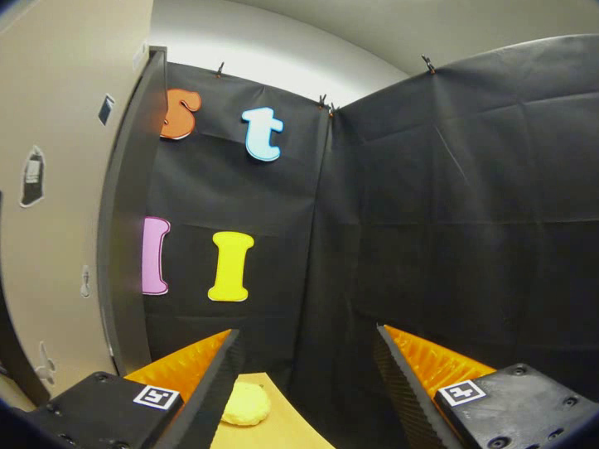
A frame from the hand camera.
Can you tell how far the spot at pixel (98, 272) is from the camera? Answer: About 30.5 cm.
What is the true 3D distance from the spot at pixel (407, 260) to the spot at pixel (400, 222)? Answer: About 13.7 cm.
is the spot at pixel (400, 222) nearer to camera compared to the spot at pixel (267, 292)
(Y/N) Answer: Y.
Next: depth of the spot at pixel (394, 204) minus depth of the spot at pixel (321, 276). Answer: About -30.0 cm.
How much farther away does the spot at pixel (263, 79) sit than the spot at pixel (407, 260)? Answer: About 32.9 cm.
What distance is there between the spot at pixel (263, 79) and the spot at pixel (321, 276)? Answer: About 105.9 cm.
